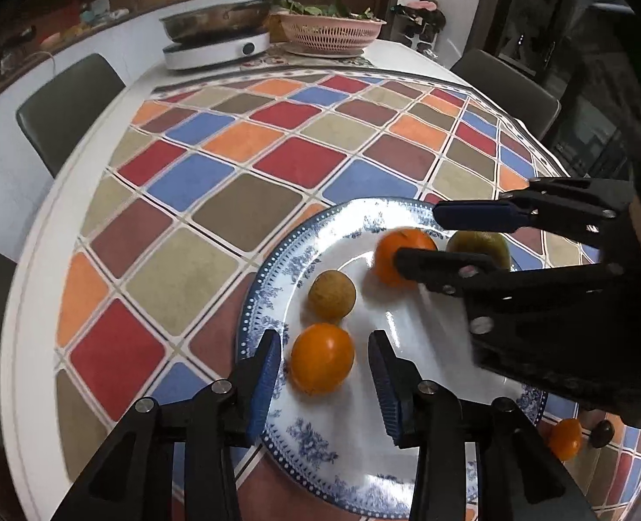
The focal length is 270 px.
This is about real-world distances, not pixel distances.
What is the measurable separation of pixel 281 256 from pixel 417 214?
109mm

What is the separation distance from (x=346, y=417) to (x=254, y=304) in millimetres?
81

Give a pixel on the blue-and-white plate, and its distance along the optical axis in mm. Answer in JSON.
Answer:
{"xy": [353, 487], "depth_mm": 98}

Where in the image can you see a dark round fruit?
(602, 432)

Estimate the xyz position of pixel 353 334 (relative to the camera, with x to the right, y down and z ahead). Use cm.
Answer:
(1.9, 4.3, 15.2)

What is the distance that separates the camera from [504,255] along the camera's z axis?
0.142 m

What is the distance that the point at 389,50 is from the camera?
1.994 ft

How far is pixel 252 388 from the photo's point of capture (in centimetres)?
8.0

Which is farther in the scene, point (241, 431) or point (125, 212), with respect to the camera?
point (125, 212)

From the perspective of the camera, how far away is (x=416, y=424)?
0.206 feet

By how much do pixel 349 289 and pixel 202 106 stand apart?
0.339 meters

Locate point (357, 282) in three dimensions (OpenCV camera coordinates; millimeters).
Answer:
(24, 14, 170)

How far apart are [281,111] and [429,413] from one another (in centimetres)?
34.0

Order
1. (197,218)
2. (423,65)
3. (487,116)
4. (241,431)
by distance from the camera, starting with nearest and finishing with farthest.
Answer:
(241,431)
(197,218)
(487,116)
(423,65)

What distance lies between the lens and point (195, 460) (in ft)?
0.152

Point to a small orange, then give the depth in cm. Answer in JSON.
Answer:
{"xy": [322, 358], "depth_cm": 12.0}

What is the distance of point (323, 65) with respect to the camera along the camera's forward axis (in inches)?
17.02

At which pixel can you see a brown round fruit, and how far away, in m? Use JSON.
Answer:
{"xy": [332, 296], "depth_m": 0.142}

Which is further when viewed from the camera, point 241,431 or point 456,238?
point 456,238

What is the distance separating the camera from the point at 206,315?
0.155m

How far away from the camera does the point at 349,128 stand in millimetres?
283
